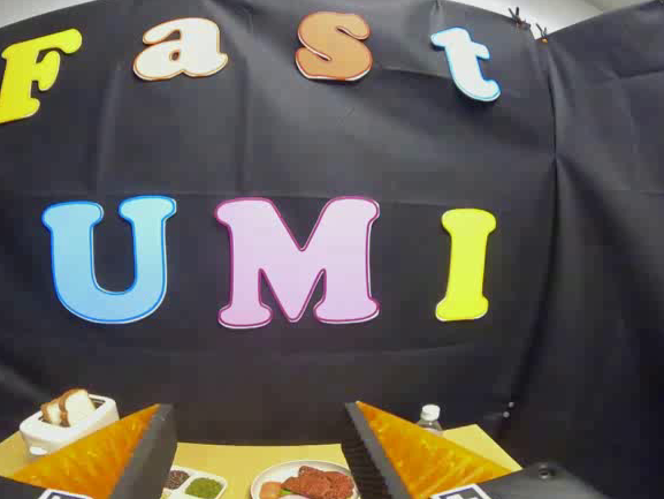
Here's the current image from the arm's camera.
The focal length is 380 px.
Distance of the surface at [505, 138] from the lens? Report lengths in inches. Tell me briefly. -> The surface at [505, 138] appears at a camera distance of 37.1in.
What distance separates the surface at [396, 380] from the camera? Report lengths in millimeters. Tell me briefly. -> The camera sees the surface at [396, 380] at a depth of 884mm.
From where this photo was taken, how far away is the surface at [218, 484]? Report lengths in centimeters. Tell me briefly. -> The distance from the camera to the surface at [218, 484] is 56.0cm.
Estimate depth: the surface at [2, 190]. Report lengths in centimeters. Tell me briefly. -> The range from the camera to the surface at [2, 190] is 65.4cm.
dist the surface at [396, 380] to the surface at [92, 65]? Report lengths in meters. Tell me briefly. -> The distance of the surface at [396, 380] from the surface at [92, 65] is about 1.192m.
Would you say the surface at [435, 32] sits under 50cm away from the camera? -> nope
